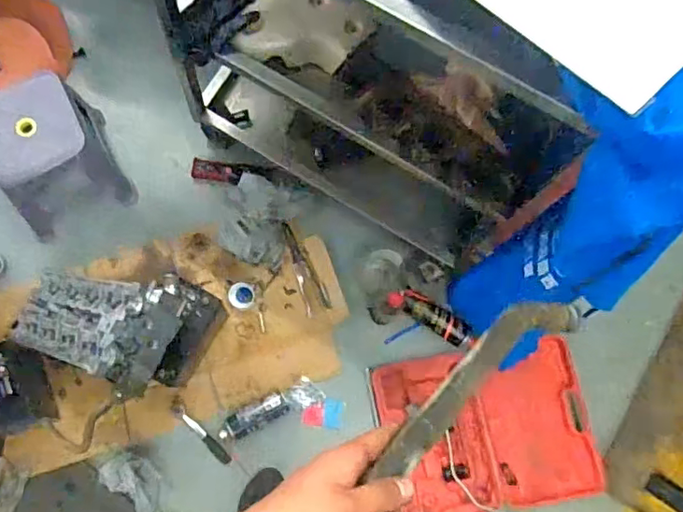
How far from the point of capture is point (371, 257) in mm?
1470

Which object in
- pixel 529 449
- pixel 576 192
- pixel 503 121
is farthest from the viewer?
pixel 529 449

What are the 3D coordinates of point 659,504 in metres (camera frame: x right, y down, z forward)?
(0.777, 0.617, 1.423)

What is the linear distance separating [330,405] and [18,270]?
3.016 ft

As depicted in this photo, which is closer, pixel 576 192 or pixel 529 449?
pixel 576 192

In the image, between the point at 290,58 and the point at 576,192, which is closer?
the point at 576,192

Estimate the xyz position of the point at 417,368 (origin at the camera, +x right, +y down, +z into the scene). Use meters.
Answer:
(0.187, 0.290, 1.436)

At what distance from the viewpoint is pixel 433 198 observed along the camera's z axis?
1.403 metres

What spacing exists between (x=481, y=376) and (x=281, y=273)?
0.565 metres

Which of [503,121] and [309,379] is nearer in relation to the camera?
[503,121]

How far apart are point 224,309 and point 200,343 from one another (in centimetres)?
10.8

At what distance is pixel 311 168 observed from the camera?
1.468 meters

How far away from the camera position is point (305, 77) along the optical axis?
1.171 metres

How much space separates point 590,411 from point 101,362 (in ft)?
3.828

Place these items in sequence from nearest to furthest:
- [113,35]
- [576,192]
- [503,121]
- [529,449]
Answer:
1. [576,192]
2. [503,121]
3. [529,449]
4. [113,35]

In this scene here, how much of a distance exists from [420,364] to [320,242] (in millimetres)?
410

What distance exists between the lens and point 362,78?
1147mm

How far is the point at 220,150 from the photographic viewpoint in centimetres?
150.1

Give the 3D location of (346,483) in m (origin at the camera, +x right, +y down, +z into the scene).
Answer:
(0.003, 0.163, 0.390)

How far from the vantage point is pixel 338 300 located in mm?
1469

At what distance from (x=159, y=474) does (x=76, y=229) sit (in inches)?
26.40

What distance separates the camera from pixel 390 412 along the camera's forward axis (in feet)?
4.705

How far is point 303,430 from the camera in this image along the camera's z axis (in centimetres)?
135.4
